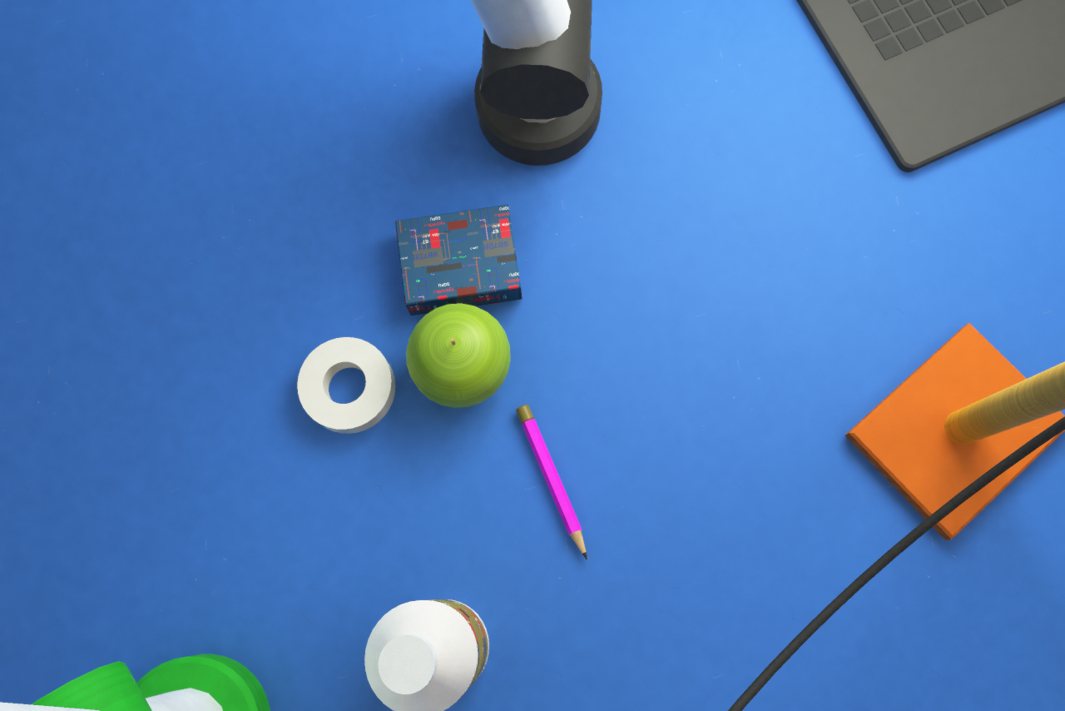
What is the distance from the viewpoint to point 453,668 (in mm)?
537

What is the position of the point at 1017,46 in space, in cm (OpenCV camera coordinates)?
(39.1, -24.9, 76.9)

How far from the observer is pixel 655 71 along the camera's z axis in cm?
78.3

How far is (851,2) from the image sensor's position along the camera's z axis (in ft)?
2.560

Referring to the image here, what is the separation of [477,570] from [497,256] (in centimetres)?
23.2

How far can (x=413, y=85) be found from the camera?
0.785 meters

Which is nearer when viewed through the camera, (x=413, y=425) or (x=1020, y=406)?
(x=1020, y=406)

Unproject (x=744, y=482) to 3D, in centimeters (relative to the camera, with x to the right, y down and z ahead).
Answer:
(15.5, 9.3, 70.1)

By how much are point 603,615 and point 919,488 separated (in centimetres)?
24.3

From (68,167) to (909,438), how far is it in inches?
27.05

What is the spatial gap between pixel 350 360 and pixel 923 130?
48.1 cm

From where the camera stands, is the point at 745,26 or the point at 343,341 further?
the point at 745,26

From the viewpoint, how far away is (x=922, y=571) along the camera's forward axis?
683 millimetres

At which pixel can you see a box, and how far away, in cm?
(458, 259), 71.5 cm

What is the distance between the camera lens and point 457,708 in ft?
2.188

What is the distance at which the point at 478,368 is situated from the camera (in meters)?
0.661

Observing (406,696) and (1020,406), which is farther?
(1020,406)

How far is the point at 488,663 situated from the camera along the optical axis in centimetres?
67.4
